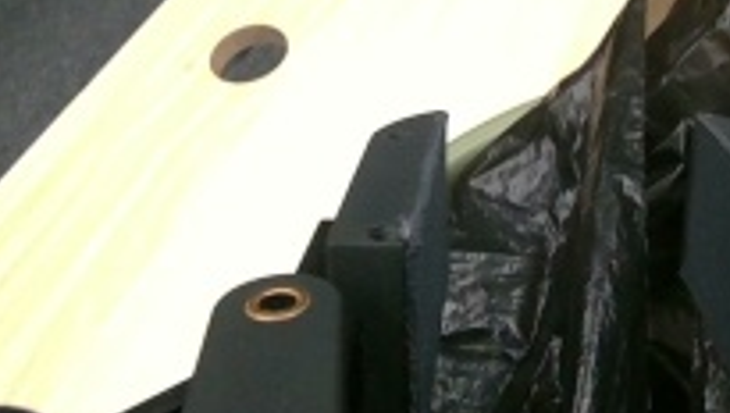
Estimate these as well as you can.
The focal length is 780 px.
> Need the closer of the surface at (315,350) and the surface at (16,215) to the camera.
The surface at (315,350) is closest.
> Estimate how far from the lens the surface at (126,336) is.
It's about 0.414 m away.
> If I'm looking through this camera, how far away is the surface at (151,48)?
It's 0.522 m away.
> Q: distance between the surface at (151,48) and the surface at (325,364)?
About 0.491 m apart.
> Would the surface at (382,16) be more than 0.9 m from the camera in this shot? Reply YES or NO.
NO
> Estimate the camera's range to the surface at (151,122).
Maybe 0.487 m.
